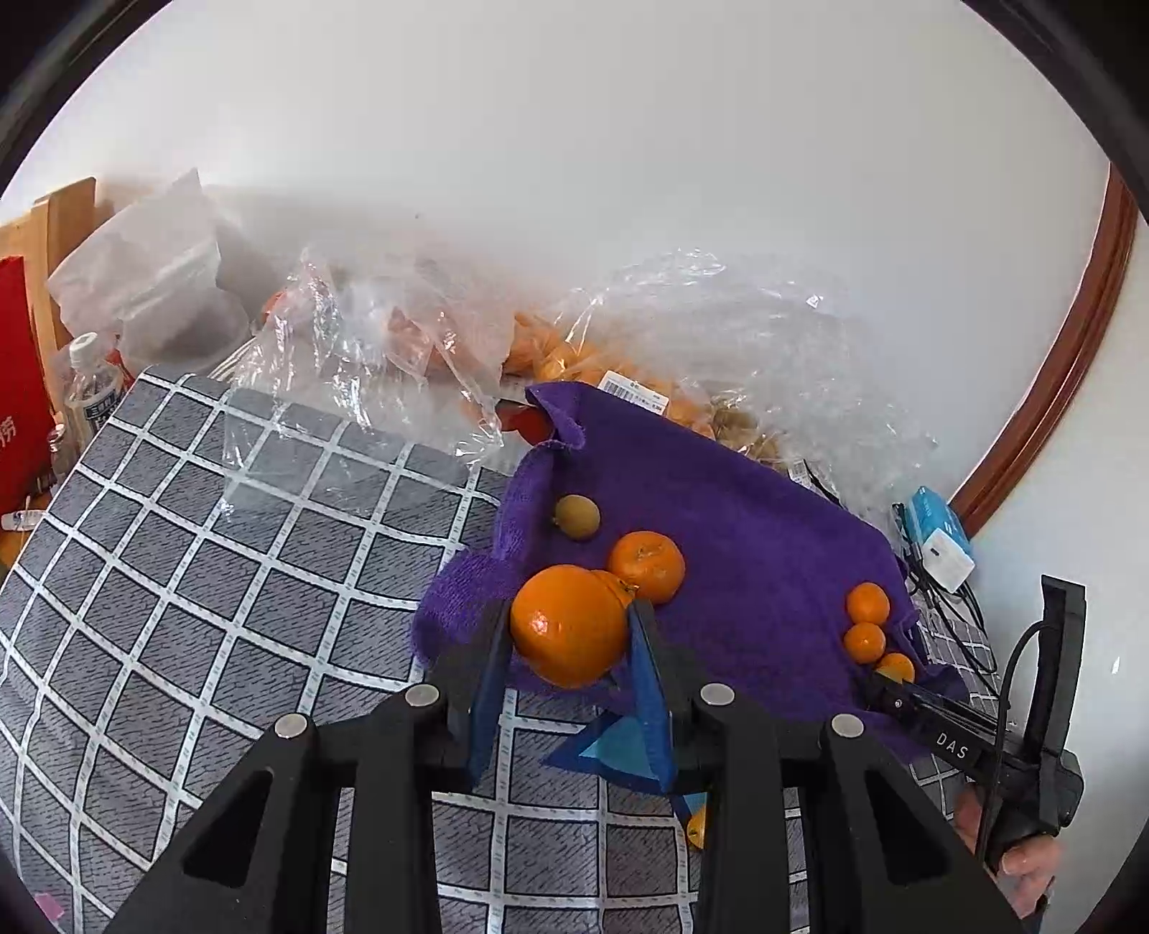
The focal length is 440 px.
Question: In a re-render with exponential distance fog, which would show weaker contrast, the round glossy orange mandarin at column 569, row 623 or the dull yellow-brown little fruit at column 577, row 516?
Answer: the dull yellow-brown little fruit

Question: Cutting a taut straight cable from the camera to each object, which object, the dull yellow-brown little fruit at column 577, row 516 or the round glossy orange mandarin at column 569, row 623, gets the longer cable?
Answer: the dull yellow-brown little fruit

